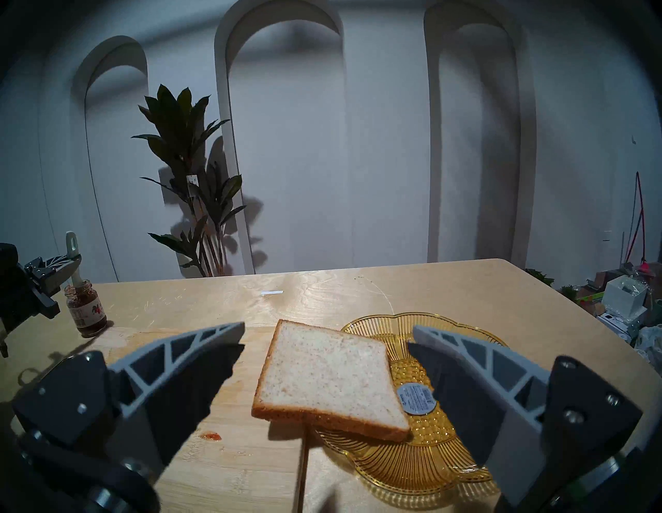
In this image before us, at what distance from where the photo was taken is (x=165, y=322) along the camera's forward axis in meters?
0.411

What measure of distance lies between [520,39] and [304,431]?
2.483 metres

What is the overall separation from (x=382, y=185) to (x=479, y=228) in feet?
2.937

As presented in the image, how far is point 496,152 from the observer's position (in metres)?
1.688

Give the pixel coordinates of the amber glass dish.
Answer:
[412,455]

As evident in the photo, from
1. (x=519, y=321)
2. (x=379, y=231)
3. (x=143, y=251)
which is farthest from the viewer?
(x=143, y=251)

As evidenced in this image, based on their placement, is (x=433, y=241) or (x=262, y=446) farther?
(x=433, y=241)

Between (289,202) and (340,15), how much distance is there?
1.234 meters

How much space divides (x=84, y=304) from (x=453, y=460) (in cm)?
55.5

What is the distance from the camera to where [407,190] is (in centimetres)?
159.9

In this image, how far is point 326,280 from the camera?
0.529 metres

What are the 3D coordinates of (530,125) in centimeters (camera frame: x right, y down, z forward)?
(142.7, -92.4, 149.8)

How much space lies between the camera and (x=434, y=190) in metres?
1.784

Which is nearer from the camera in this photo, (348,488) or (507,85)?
(348,488)

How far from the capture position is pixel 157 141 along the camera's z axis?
1.258 m

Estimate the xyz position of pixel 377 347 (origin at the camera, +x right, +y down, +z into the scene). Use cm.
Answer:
(5.7, 10.4, 28.3)

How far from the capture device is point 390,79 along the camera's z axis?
1.399 meters

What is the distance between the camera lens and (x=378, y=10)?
126.6 cm
